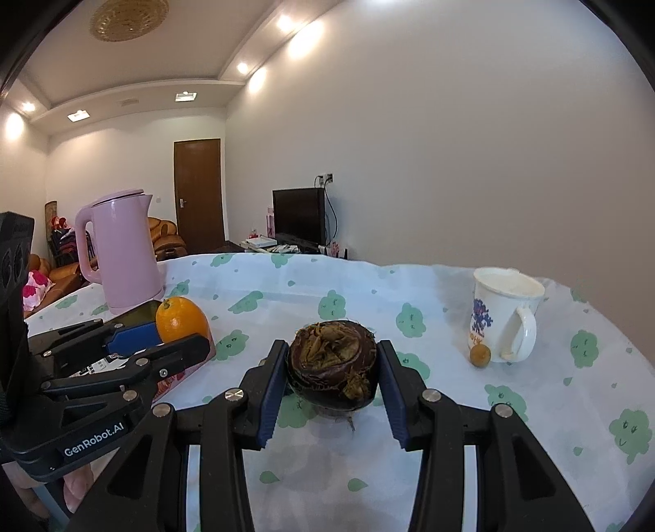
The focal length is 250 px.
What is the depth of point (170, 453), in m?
0.048
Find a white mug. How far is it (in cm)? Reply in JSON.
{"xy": [504, 315], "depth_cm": 22.7}
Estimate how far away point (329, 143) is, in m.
1.755
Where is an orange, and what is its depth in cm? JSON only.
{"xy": [180, 319], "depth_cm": 13.1}
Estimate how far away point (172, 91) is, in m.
2.413
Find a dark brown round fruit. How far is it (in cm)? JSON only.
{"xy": [332, 364], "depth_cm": 9.8}
